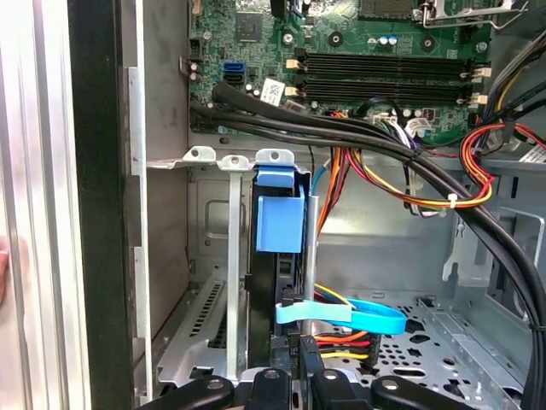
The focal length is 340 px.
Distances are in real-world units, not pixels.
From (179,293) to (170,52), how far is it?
18.4 cm

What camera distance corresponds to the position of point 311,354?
0.13 metres

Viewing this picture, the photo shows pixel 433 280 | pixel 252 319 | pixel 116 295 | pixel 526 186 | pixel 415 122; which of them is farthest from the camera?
pixel 433 280

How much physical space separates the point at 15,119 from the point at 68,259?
0.454 feet

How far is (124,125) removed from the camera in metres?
0.14

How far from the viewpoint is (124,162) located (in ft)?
0.46

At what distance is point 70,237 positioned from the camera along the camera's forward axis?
32.5cm

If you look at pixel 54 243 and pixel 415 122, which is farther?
pixel 54 243

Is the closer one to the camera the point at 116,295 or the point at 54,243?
the point at 116,295

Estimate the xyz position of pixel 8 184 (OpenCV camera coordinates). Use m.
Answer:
(-0.252, -0.023, 0.318)

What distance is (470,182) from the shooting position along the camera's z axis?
0.873 feet

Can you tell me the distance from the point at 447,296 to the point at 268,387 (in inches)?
10.86

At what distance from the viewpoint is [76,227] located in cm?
32.2

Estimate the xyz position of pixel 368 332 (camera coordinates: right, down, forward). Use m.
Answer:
(0.049, 0.064, 0.173)

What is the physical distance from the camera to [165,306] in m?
0.24

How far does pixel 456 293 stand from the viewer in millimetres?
308

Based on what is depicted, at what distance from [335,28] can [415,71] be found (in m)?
0.07

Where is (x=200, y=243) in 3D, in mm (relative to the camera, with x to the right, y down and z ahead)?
(-69, 33, 318)

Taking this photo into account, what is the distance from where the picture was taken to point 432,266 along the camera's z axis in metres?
0.32

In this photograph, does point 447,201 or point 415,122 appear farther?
point 415,122

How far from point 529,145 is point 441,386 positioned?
0.22m

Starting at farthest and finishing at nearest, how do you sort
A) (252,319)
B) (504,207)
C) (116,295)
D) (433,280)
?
1. (433,280)
2. (504,207)
3. (252,319)
4. (116,295)

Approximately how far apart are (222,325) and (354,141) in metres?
0.16
